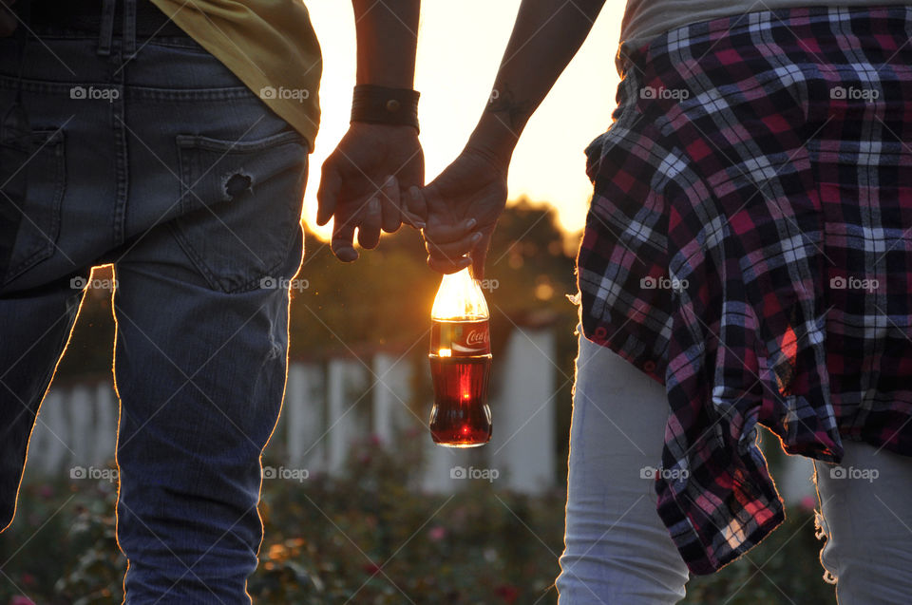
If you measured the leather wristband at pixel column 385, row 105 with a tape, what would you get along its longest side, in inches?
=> It comes to about 2.6 inches.
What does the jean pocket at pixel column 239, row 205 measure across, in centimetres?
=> Maybe 12.7 centimetres.
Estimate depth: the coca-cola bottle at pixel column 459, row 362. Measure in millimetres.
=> It's about 1500 millimetres away.
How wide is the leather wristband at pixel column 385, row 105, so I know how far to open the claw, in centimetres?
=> Approximately 3.6 centimetres.
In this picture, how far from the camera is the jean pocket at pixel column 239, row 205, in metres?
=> That's 1.199 metres.
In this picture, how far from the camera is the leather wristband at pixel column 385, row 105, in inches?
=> About 56.3 inches from the camera.
